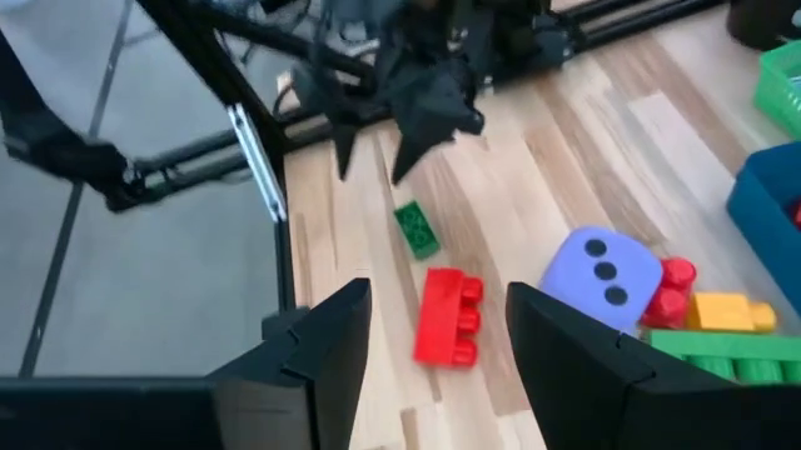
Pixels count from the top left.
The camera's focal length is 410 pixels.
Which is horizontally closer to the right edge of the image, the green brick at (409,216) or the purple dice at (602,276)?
the purple dice
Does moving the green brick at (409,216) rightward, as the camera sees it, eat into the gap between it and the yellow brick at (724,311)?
yes
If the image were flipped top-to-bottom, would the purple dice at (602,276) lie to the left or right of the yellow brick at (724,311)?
left
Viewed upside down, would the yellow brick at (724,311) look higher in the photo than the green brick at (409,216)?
yes
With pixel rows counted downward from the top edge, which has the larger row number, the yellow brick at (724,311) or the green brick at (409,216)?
the yellow brick
